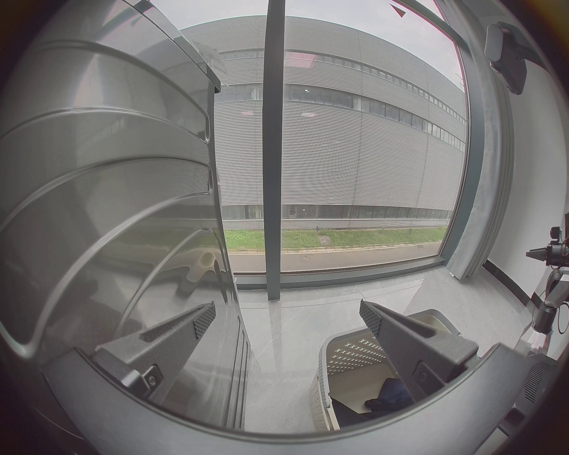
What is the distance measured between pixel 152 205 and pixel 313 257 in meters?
0.834

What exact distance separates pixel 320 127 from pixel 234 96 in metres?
0.383

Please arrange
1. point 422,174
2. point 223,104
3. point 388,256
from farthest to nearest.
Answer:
point 388,256 → point 422,174 → point 223,104

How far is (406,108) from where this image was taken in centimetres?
54.9

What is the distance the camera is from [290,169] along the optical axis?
2.176 feet

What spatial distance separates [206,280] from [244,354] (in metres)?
0.378

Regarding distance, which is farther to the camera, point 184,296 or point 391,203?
point 391,203

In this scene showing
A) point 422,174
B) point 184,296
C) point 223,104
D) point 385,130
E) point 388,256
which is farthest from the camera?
point 388,256

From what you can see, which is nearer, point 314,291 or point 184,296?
point 184,296

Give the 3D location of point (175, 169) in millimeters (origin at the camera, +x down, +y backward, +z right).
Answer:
(-62, -140, -118)

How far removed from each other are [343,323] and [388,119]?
102.7 centimetres

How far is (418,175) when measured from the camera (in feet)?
2.323

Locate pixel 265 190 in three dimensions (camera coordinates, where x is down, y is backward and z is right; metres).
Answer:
(-0.133, -0.537, -0.065)

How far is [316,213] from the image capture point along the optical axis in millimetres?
758

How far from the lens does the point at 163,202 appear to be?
4.93 inches

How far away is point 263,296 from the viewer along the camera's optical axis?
2.582ft

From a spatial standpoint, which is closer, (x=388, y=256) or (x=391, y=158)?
(x=391, y=158)

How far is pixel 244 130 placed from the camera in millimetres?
543

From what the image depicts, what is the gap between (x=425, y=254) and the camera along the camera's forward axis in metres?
0.980

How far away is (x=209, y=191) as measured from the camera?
9.37 inches

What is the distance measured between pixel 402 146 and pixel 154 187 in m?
1.001

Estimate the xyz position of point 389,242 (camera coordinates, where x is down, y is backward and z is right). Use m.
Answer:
(0.100, -0.881, 0.687)

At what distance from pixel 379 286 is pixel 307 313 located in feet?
1.638
